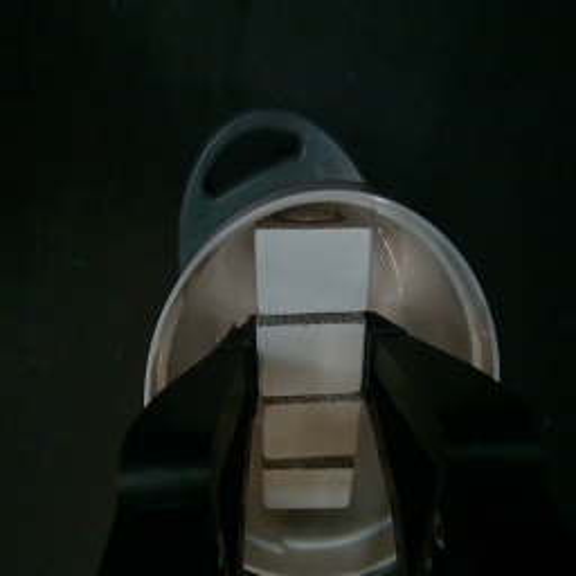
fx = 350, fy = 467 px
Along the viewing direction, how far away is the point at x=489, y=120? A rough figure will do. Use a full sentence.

The point at x=489, y=120 lies at roughly 15 cm from the camera.

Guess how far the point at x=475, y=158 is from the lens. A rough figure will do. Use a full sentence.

The point at x=475, y=158 sits 16 cm from the camera.

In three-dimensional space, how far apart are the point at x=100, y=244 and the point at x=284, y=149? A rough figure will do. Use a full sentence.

The distance of the point at x=100, y=244 from the point at x=284, y=149 is about 9 cm.

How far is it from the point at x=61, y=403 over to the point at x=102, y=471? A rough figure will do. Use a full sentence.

The distance separating the point at x=61, y=403 and the point at x=102, y=471 is roughly 4 cm.

